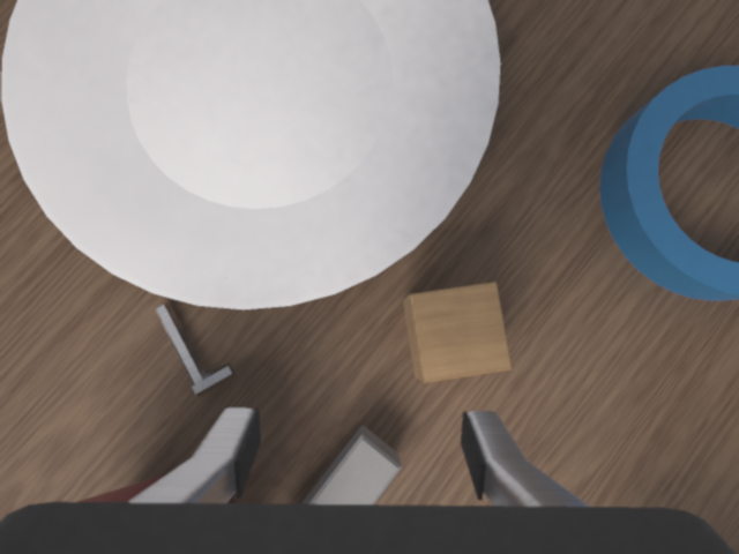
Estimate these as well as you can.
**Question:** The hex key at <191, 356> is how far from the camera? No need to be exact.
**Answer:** 213 millimetres

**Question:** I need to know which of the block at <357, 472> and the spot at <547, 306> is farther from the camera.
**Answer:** the spot at <547, 306>

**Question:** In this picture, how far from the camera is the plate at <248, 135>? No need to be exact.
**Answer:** 228 millimetres

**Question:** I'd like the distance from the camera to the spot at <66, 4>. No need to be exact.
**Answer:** 225 millimetres

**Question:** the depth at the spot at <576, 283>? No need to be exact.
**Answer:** 225 millimetres

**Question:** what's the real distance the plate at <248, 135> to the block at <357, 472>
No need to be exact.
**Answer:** 158 millimetres

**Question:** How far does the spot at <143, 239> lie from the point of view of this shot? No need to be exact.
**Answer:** 211 millimetres

